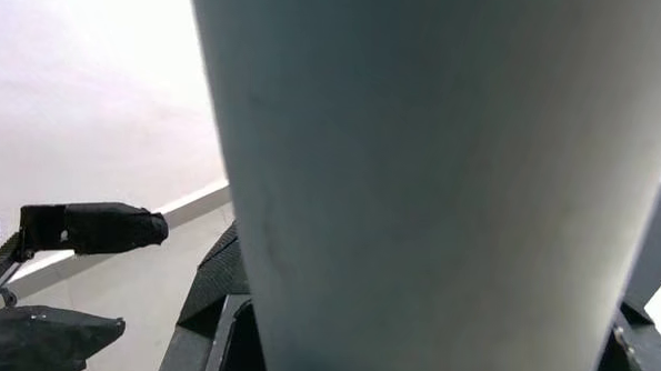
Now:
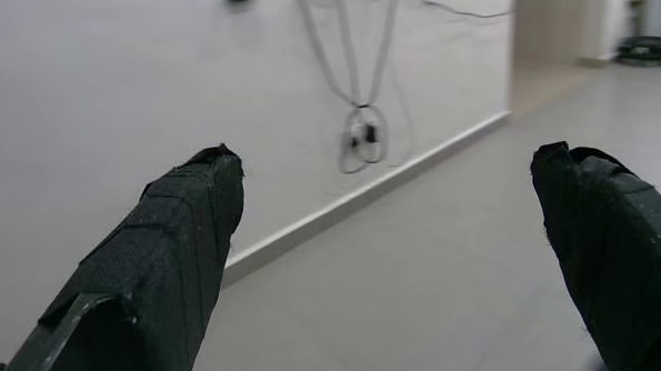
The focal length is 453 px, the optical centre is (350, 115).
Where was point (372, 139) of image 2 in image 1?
hidden
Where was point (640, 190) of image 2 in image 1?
on the gripper
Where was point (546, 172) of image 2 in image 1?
on the gripper
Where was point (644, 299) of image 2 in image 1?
on the gripper
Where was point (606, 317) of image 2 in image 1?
on the gripper
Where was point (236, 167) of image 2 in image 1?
on the gripper
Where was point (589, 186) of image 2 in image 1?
on the gripper
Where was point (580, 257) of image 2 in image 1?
on the gripper
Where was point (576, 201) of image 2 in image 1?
on the gripper
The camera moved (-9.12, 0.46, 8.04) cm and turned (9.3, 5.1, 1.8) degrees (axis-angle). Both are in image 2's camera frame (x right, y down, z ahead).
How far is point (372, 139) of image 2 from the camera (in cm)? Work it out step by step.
In image 1: hidden, so can't triangulate
Depth: about 161.7 cm
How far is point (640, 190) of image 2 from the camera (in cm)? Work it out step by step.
In image 1: it moves with the camera, so can't triangulate
Depth: about 7.8 cm
